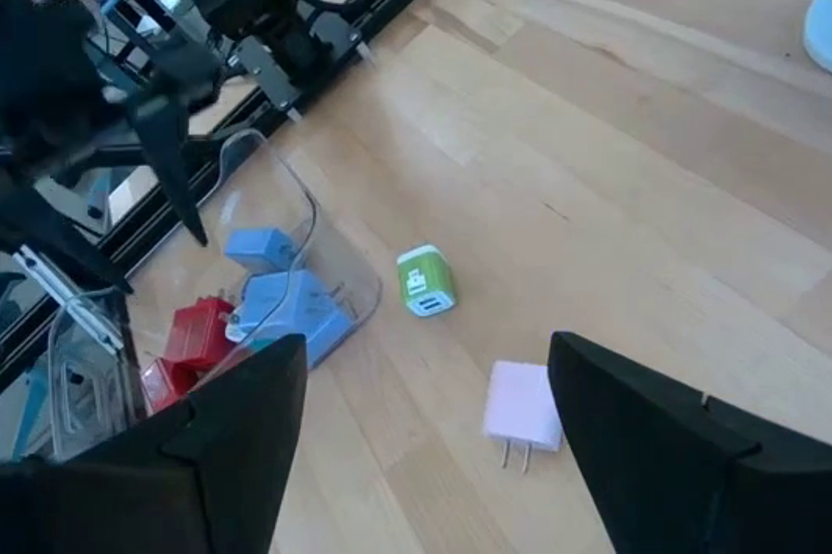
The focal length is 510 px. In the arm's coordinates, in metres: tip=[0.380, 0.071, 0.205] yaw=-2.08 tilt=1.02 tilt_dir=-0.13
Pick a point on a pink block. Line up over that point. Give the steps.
Pink block: pixel (524, 409)
Going straight down, the gripper lands at: (620, 489)
Offset right in the image ≈ -0.037 m
Offset up in the image ≈ 0.042 m
Image right, in the arm's axes = (cos(yaw), sin(yaw)) = (cos(-2.08), sin(-2.08)) = (-0.487, -0.873)
Image up, in the arm's axes = (-sin(yaw), cos(yaw)) = (0.873, -0.487)
Move = offset right · image right + offset up · image up = -0.037 · (-0.487, -0.873) + 0.042 · (0.873, -0.487) = (0.055, 0.012) m
New position = tip + move = (0.380, 0.071) + (0.055, 0.012) = (0.435, 0.083) m
Distance to move = √(0.055² + 0.012²) = 0.056 m
Lined up already (within 0.02 m)? 0.056 ≥ 0.02, so no
